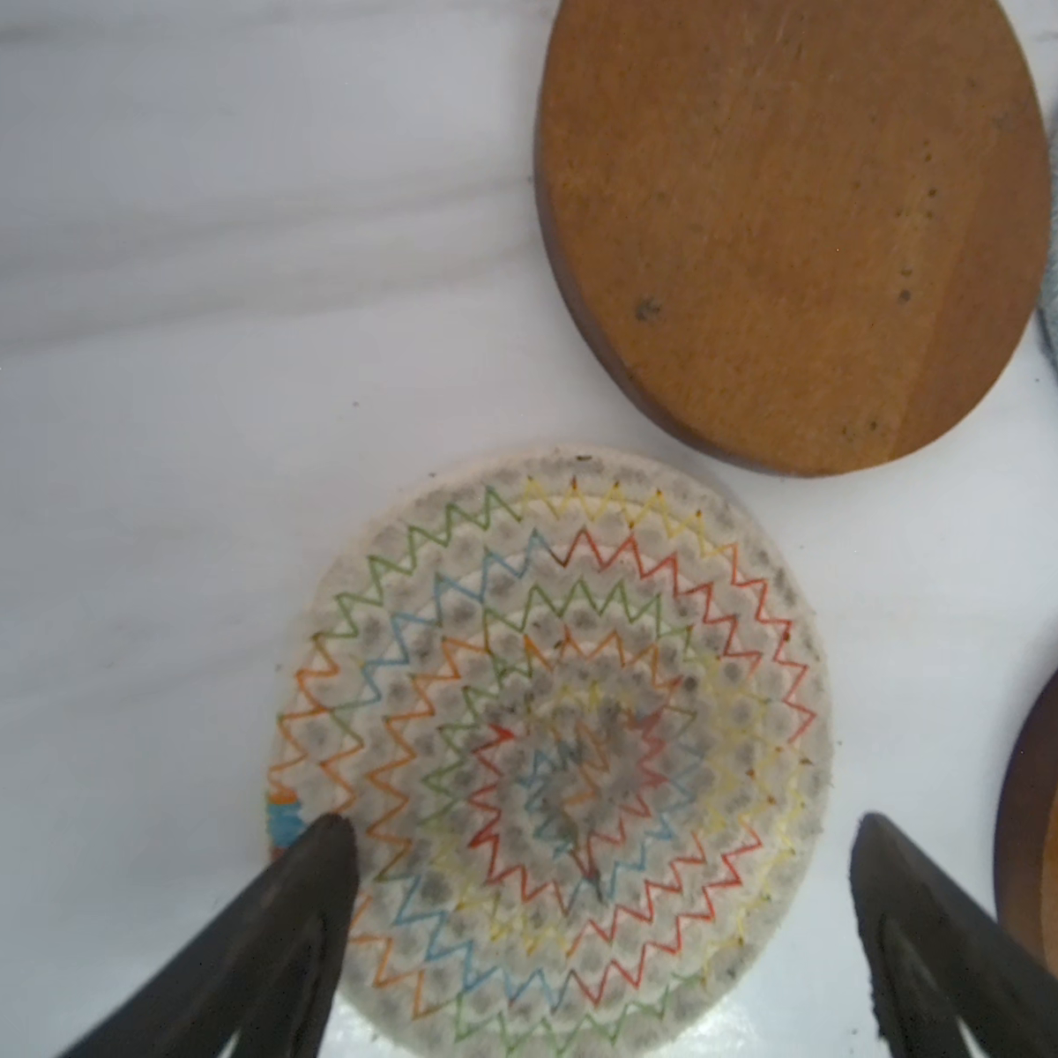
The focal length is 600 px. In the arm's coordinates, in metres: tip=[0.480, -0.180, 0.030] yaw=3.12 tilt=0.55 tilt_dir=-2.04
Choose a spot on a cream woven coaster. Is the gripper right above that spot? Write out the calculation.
Cream woven coaster: at (553, 696)
Where the gripper would land: (592, 825)
Offset right in the image: about -0.006 m
Offset up in the image: about 0.022 m
Image right, in the arm's axes = (cos(yaw), sin(yaw)) = (cos(3.12), sin(3.12)) = (-1.000, 0.022)
Image up, in the arm's axes = (-sin(yaw), cos(yaw)) = (-0.022, -1.000)
Move = offset right * image right + offset up * image up = -0.006 * (-1.000, 0.022) + 0.022 * (-0.022, -1.000) = (0.006, -0.022) m
Target = tip + move = (0.480, -0.180) + (0.006, -0.022) = (0.486, -0.202) m
Distance to move = sqrt(0.006^2 + (-0.022)^2) = 0.023 m
Lined up (within 0.02 m)? 0.023 >= 0.02, so no
